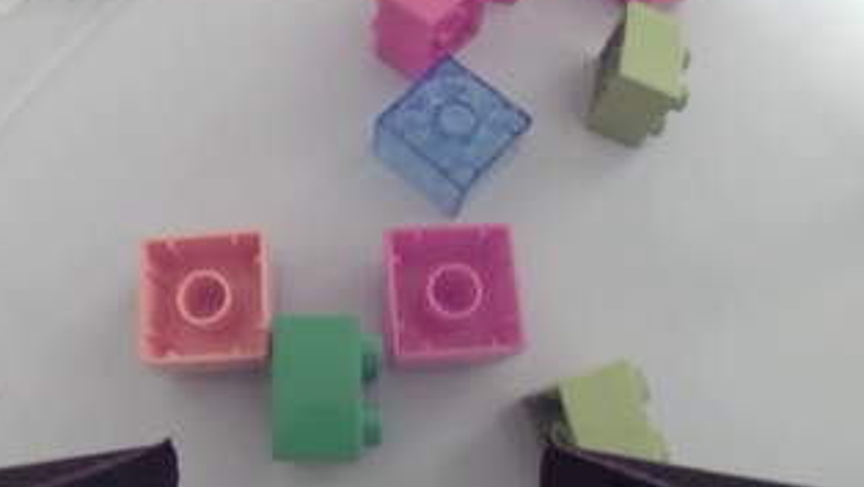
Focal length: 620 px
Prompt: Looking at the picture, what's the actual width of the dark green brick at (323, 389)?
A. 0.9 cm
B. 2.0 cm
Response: B

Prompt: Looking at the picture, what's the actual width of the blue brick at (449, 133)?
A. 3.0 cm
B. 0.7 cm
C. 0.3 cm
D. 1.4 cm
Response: A

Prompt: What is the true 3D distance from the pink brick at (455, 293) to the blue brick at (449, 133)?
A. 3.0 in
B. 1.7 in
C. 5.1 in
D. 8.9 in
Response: B

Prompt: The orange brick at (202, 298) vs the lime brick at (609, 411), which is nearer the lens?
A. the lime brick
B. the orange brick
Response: A

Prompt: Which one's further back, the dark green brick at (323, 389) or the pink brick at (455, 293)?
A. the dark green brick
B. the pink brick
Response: B

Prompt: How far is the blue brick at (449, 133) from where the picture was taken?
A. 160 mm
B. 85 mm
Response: A

